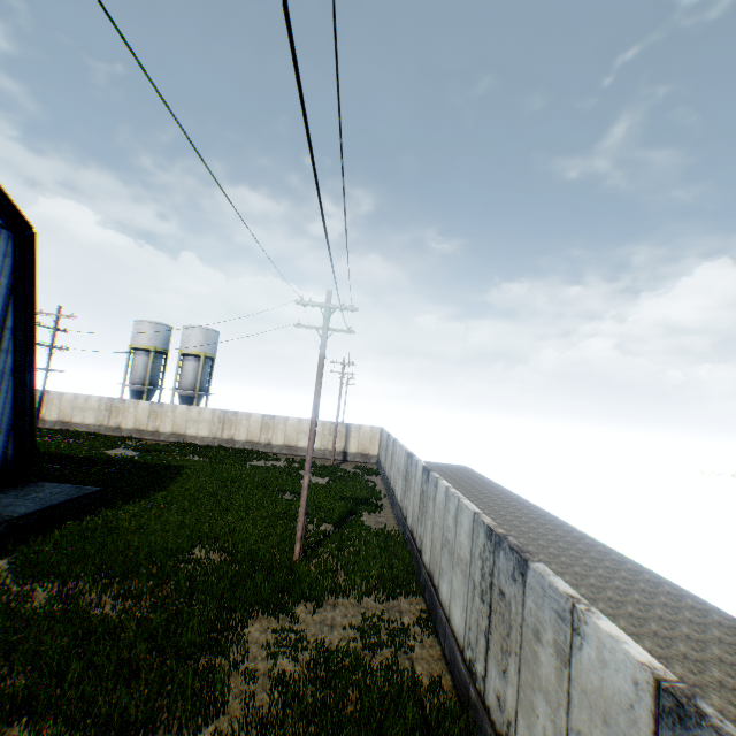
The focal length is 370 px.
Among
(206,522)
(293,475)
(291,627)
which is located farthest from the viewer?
(293,475)

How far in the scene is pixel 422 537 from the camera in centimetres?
1277

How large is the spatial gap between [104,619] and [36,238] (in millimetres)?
15629

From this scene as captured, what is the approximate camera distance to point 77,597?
9352 millimetres

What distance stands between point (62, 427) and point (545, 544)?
4252 cm

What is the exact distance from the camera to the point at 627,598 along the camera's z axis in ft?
43.5

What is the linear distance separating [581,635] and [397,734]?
4.25 m

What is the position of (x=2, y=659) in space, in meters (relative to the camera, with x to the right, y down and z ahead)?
(-6.82, 5.44, 6.87)

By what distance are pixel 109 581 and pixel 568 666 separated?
38.2 ft

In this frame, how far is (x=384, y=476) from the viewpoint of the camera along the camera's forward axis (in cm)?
2728

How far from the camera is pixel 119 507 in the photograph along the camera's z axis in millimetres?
15359

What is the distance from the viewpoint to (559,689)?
4488 millimetres

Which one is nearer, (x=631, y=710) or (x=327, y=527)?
(x=631, y=710)

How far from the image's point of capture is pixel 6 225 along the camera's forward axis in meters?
14.6

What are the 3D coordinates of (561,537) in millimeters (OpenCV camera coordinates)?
(10350, 9060, 19656)

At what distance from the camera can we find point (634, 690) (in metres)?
3.41

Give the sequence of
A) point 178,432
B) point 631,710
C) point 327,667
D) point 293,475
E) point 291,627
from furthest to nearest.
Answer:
point 178,432, point 293,475, point 291,627, point 327,667, point 631,710

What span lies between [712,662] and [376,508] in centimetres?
1408

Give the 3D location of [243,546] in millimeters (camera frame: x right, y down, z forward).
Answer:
(-4458, 6389, 13148)

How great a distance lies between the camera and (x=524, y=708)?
519cm

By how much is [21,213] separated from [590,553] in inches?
1144

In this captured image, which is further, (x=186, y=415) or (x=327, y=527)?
(x=186, y=415)

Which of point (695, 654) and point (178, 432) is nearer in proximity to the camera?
point (695, 654)
